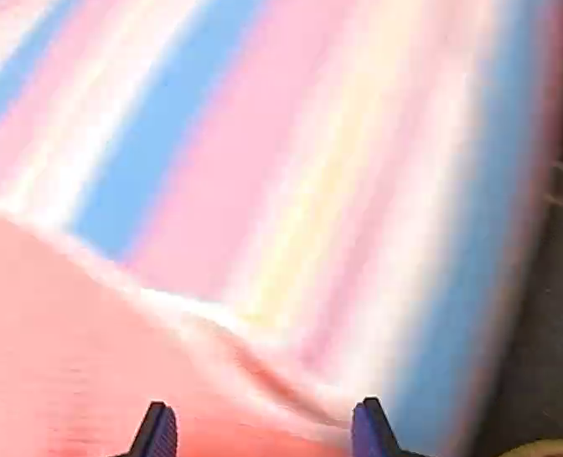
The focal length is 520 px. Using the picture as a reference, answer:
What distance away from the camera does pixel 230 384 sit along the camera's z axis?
0.216 metres

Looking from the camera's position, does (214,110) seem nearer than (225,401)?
No

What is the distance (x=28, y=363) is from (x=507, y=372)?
656 mm

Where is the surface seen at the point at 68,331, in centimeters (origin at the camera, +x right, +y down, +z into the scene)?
(-12.0, 5.6, 26.8)

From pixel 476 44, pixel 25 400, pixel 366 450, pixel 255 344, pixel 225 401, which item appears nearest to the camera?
pixel 366 450

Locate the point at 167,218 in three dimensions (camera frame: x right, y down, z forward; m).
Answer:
(-0.067, -0.006, 0.300)

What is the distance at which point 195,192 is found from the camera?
11.91 inches

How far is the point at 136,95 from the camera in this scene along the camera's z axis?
0.367 metres

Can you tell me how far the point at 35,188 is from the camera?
36.0 centimetres

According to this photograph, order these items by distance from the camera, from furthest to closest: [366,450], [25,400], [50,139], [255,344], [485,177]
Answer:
[50,139]
[485,177]
[25,400]
[255,344]
[366,450]

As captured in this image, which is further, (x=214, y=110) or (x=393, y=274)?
(x=214, y=110)

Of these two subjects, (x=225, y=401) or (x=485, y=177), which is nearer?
(x=225, y=401)

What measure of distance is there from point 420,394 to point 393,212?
9.7 cm

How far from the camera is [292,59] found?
33.2cm

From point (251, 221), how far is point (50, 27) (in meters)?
0.374

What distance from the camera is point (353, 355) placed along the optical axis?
9.61 inches

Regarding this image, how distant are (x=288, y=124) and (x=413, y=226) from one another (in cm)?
9.7

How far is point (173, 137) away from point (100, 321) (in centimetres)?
13.1

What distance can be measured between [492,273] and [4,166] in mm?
381

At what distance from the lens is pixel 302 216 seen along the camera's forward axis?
0.907 ft

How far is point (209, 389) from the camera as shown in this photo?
0.221 metres

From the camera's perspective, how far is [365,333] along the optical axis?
0.248 metres

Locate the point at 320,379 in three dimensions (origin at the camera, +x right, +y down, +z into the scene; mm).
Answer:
(19, 72, 238)
